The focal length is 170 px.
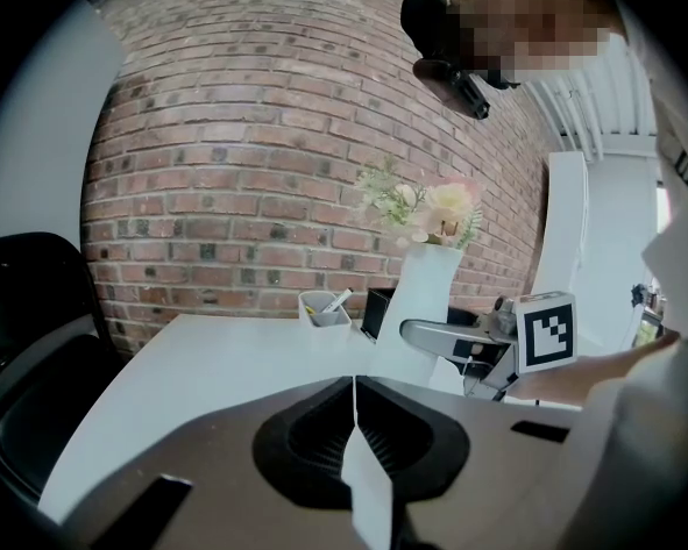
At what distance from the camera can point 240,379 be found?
240 mm

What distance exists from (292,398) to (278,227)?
15.88 inches

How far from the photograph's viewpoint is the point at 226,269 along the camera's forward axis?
1.291 feet

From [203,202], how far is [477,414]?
0.537 metres

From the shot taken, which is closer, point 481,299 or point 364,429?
point 364,429

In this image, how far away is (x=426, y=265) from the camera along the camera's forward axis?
0.172 metres

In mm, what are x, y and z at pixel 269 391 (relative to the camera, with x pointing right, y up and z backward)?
(-118, -181, -231)

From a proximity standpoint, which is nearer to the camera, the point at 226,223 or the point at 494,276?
the point at 226,223

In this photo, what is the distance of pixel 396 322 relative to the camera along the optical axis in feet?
0.617

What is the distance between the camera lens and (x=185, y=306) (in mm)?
377

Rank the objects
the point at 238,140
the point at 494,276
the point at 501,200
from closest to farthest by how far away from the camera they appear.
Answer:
the point at 238,140
the point at 501,200
the point at 494,276

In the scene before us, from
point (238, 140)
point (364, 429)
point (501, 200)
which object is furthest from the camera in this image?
point (501, 200)

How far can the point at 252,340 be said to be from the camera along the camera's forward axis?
348mm

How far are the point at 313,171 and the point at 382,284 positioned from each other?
1.216ft

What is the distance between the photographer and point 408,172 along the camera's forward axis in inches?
18.43

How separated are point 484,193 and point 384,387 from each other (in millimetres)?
849

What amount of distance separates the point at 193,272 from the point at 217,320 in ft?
0.445

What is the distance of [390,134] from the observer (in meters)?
0.424

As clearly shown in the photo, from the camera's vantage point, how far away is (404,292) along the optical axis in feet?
0.614

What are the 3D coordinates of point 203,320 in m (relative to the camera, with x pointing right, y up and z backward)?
(-0.363, -0.112, -0.375)

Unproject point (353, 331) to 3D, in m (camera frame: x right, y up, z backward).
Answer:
(0.024, -0.149, -0.443)

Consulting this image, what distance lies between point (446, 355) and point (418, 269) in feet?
0.308

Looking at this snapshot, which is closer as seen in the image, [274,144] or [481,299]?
[274,144]
